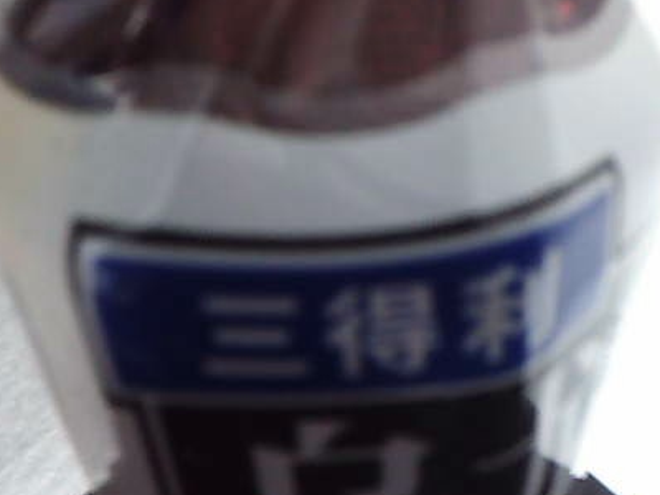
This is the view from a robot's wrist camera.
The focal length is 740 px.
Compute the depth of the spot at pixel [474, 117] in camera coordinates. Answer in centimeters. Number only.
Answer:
33
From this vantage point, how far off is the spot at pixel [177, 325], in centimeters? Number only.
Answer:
19
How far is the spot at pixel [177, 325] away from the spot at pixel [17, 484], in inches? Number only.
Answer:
12
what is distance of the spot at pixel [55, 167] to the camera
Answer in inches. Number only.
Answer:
11
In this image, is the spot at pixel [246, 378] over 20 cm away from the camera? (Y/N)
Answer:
N.
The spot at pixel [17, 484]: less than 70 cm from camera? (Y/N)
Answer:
Y.
